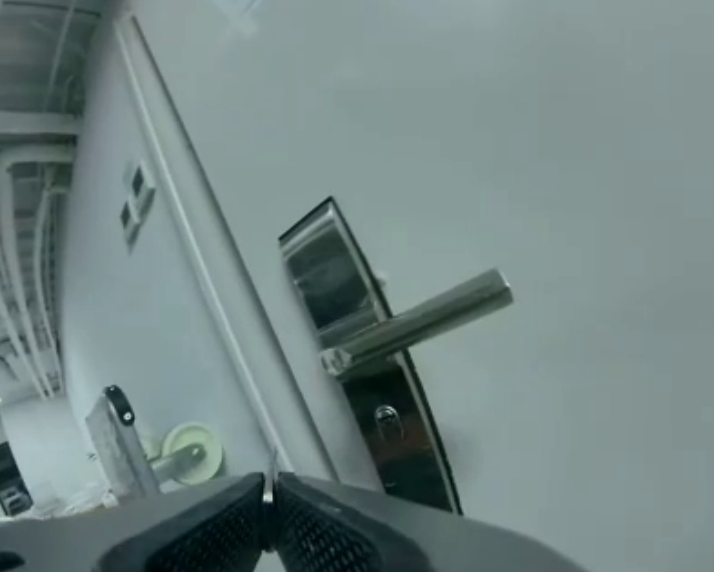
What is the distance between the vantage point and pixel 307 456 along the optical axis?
303 mm

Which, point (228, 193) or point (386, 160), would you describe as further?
point (228, 193)

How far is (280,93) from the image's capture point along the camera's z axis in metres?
0.257

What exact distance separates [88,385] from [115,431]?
64.12 inches

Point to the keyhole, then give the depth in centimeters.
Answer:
[386, 416], 23.2 centimeters

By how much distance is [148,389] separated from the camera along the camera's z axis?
1.912 feet

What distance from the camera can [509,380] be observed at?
19.8 centimetres

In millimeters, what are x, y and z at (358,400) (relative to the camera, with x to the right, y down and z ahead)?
(5, 104, 241)

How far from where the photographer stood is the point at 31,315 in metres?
1.256

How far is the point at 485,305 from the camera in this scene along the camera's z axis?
5.73 inches

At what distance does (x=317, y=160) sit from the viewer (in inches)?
9.81

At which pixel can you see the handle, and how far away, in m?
[422,325], 0.160 m

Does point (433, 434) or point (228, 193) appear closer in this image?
point (433, 434)

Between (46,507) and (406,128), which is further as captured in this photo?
(46,507)

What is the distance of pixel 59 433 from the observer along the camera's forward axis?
214.6 centimetres

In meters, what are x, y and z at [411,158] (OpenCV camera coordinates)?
(0.044, -0.098, 0.216)

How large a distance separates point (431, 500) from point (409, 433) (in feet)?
0.252

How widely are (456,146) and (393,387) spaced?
19.3 cm

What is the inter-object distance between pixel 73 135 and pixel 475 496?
62.57 inches
